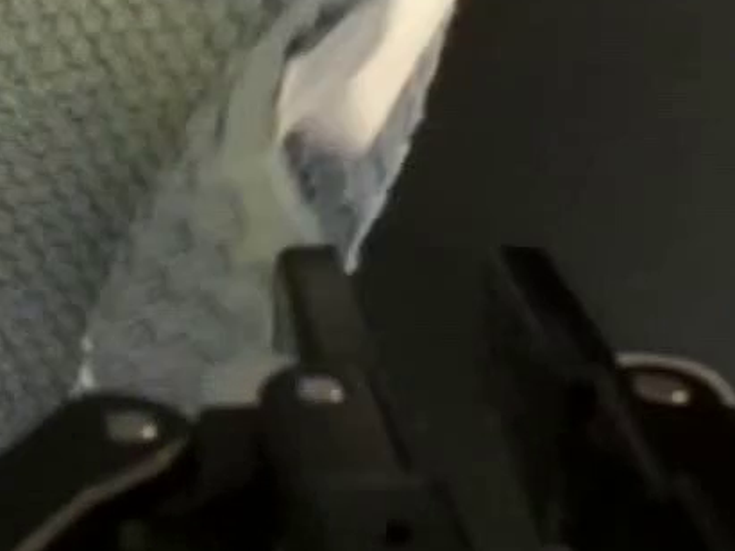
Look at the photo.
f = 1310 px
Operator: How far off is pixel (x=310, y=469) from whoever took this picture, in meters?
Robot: Maybe 0.111 meters.
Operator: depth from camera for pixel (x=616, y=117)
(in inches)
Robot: Estimated at 13.3 inches.
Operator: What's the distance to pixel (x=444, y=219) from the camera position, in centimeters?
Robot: Close to 31.7 centimeters.
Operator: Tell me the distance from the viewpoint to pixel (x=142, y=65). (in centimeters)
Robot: I'd estimate 21.8 centimeters.
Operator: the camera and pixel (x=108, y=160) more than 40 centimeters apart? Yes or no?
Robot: No
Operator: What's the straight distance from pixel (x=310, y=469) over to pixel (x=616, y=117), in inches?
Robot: Around 9.6 inches.
